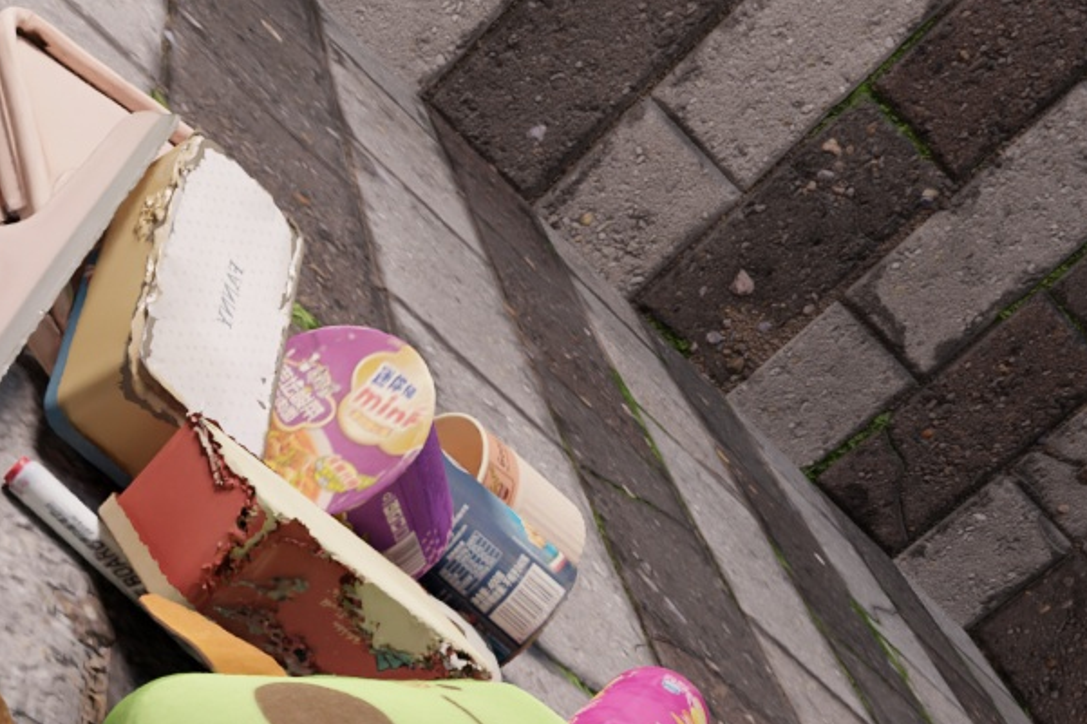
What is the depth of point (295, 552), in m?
0.650
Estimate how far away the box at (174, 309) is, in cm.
75.0
